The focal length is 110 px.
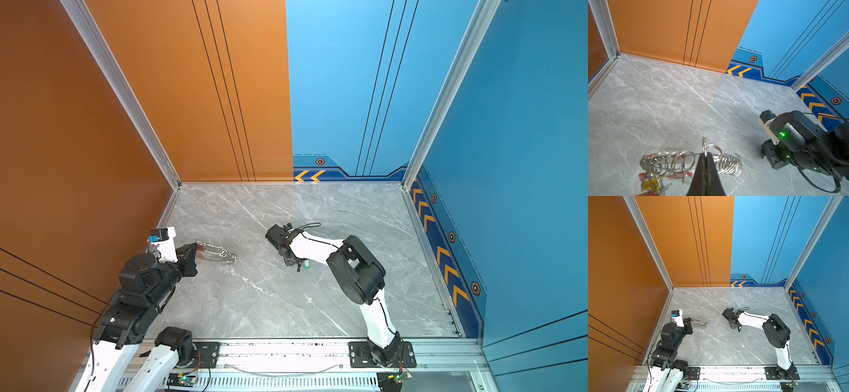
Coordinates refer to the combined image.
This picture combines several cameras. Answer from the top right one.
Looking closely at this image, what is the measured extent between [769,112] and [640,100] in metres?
0.449

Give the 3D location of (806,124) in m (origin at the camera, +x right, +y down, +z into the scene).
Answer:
(0.171, 0.049, 0.241)

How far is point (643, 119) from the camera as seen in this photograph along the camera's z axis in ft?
1.099

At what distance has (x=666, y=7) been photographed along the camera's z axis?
0.431 metres

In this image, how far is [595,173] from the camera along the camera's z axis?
22.2 cm

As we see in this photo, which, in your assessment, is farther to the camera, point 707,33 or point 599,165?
point 707,33

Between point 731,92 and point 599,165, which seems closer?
point 599,165

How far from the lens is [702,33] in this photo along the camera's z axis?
533mm

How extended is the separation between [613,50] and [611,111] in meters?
0.347

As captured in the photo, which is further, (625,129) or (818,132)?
(625,129)

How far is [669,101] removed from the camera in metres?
0.414

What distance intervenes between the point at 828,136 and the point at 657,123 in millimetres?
437

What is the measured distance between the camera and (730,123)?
46.2 centimetres

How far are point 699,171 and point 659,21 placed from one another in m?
0.590

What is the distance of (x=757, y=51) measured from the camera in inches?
26.43

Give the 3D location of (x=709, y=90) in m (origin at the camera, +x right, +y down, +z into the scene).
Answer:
(-0.046, -0.034, 0.541)

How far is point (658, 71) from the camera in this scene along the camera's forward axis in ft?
1.609
